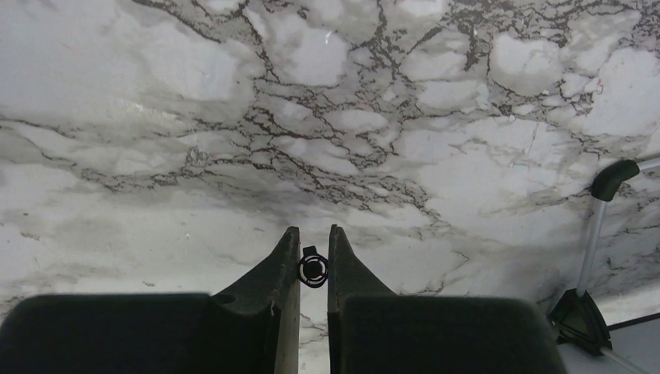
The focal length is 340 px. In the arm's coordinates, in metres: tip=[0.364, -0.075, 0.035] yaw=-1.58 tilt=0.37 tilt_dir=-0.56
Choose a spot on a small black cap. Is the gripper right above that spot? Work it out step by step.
Small black cap: pixel (313, 269)
Where the gripper would land: (310, 209)
Offset right in the image ≈ -0.005 m
Offset up in the image ≈ -0.006 m
Image right, in the arm's axes = (cos(yaw), sin(yaw)) = (cos(-1.58), sin(-1.58)) = (-0.009, -1.000)
Image up, in the arm's axes = (-sin(yaw), cos(yaw)) = (1.000, -0.009)
Move = offset right · image right + offset up · image up = -0.005 · (-0.009, -1.000) + (-0.006) · (1.000, -0.009) = (-0.006, 0.005) m
Goal = tip + move = (0.364, -0.075) + (-0.006, 0.005) = (0.358, -0.070) m
Distance to move = √((-0.006)² + 0.005²) = 0.008 m
Lined up (within 0.02 m)? 0.008 < 0.02, so yes
